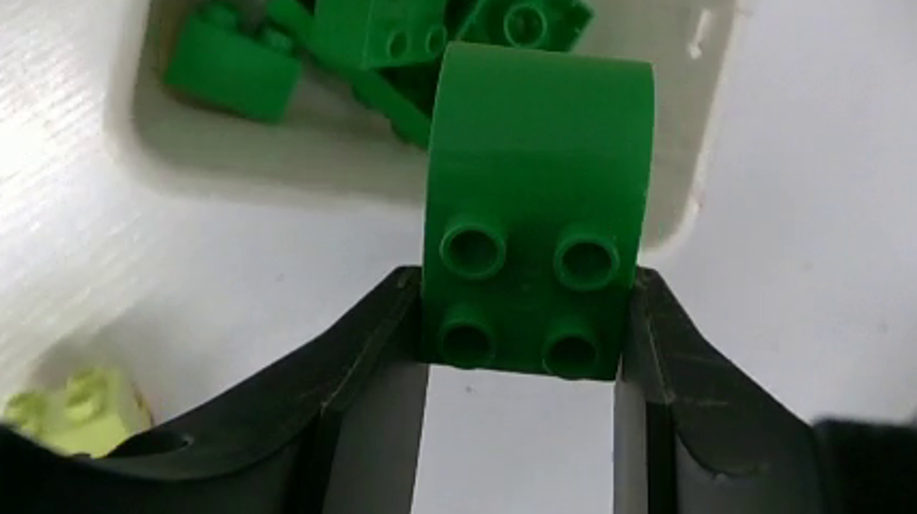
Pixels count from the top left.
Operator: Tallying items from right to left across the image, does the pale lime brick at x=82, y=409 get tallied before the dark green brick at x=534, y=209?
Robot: No.
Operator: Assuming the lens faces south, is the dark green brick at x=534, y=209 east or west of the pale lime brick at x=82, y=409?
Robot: West.
